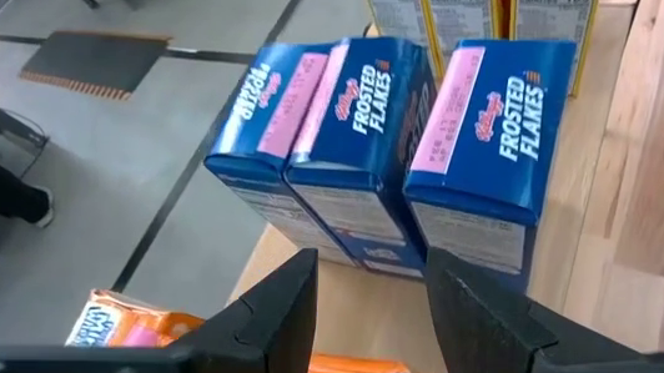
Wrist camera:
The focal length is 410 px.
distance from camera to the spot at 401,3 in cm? ~25.7 centimetres
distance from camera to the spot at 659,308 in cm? ~30.5 centimetres
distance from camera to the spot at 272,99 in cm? ~17.4 centimetres
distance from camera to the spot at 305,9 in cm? ~219.9 centimetres
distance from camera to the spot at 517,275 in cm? ~16.1 centimetres
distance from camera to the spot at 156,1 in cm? ~292.5 centimetres
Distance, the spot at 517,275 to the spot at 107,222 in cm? ~212.3 centimetres
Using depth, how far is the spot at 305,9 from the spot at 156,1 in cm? ~137.2 centimetres
